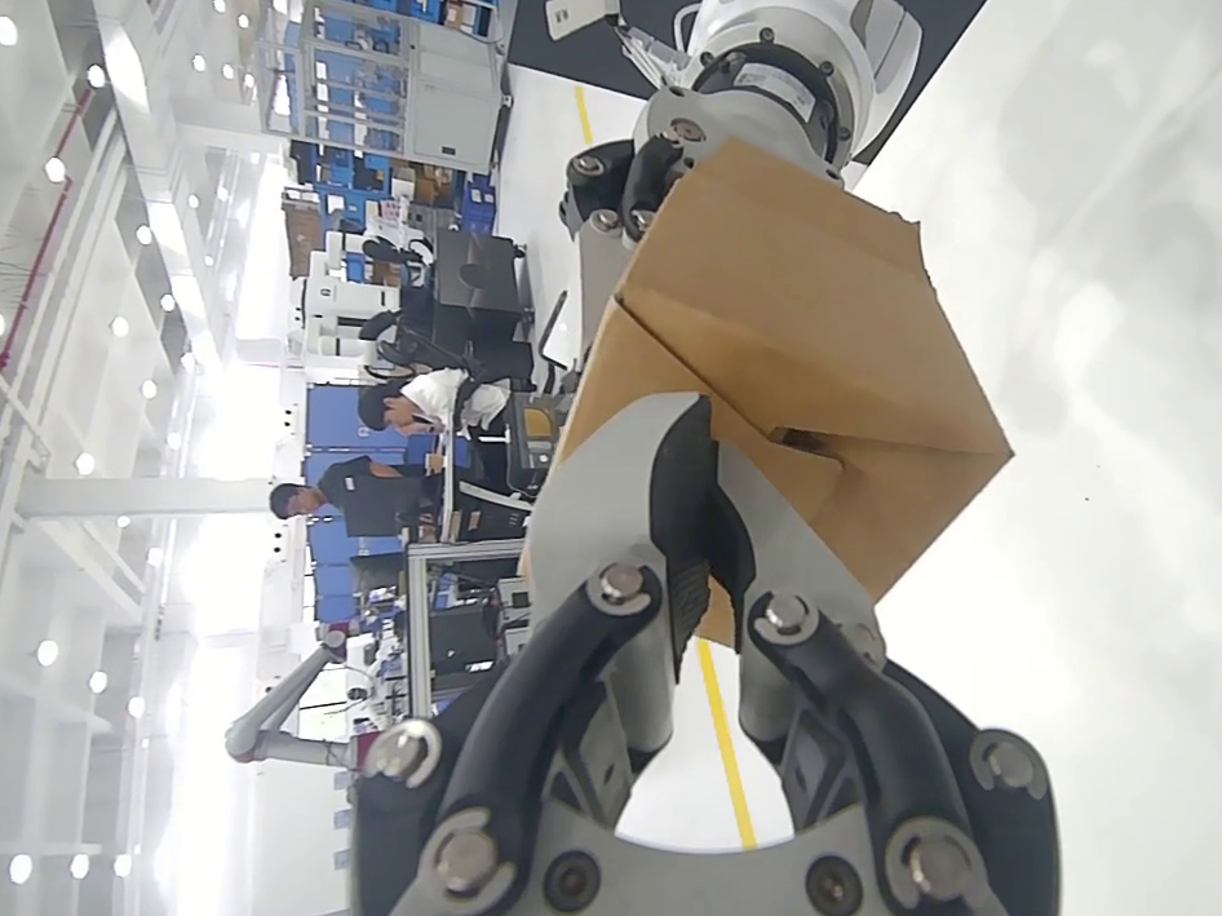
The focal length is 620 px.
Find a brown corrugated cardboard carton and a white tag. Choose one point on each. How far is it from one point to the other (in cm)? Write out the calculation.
Brown corrugated cardboard carton: at (776, 295), depth ≈ 13.5 cm
White tag: at (776, 82), depth ≈ 21.4 cm
Difference across the image ≈ 9.6 cm
Depth difference = 21.4 - 13.5 = 7.9 cm
Distance = √(difference across the image² + depth difference²) = √(9.6² + 7.9²) = 12.4 cm
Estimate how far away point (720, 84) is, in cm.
22.0
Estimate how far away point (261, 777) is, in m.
4.682
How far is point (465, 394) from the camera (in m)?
3.266
